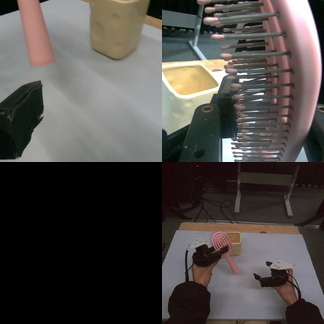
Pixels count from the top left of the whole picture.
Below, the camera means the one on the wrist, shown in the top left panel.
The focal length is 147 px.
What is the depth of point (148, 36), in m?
0.346
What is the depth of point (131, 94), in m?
0.233
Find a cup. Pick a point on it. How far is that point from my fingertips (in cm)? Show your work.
Where the fingertips would meet: at (101, 89), depth ≈ 11.2 cm
Cup: at (117, 27), depth ≈ 23.5 cm
Ahead = object depth - fingertip depth = 23.5 - 11.2 = 12.3 cm
Right of the fingertips ≈ 3.5 cm
Down from the fingertips ≈ -9.2 cm
Distance = √(ahead² + right² + down²) = √(12.3² + 3.5² + (-9.2)²) = 15.8 cm
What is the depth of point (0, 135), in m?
0.063
